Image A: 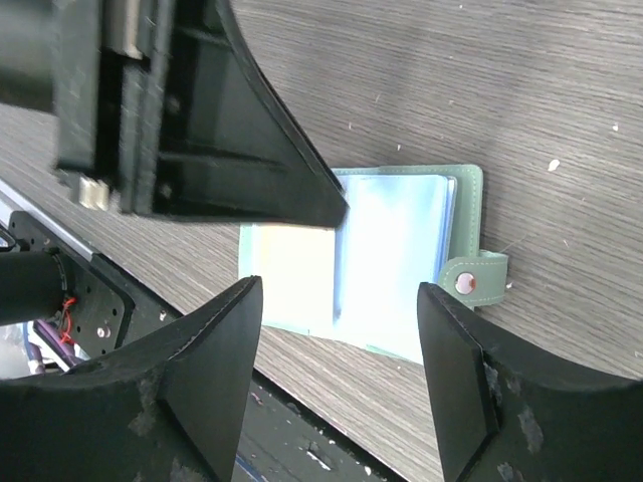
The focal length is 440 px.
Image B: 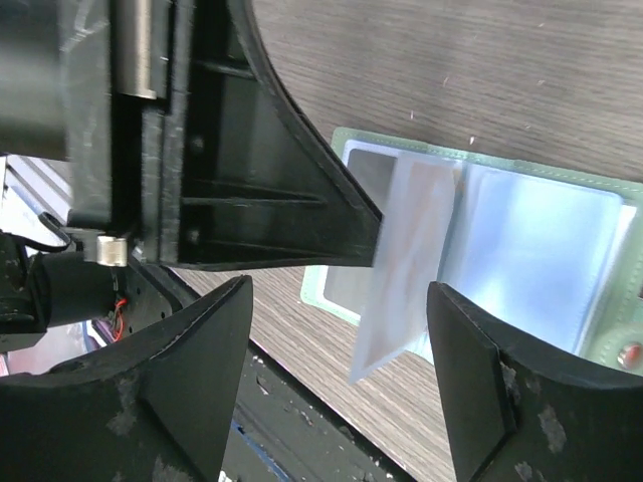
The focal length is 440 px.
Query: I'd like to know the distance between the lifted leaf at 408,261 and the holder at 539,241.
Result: I'd say 55 millimeters.
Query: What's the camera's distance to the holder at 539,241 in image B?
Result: 174 millimeters or so.
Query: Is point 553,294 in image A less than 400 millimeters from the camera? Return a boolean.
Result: True
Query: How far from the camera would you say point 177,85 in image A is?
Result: Approximately 142 millimeters.
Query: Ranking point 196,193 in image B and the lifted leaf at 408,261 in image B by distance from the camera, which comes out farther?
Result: The lifted leaf at 408,261 in image B sits farther back.
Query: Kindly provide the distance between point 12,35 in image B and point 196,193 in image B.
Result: The distance is about 58 millimeters.
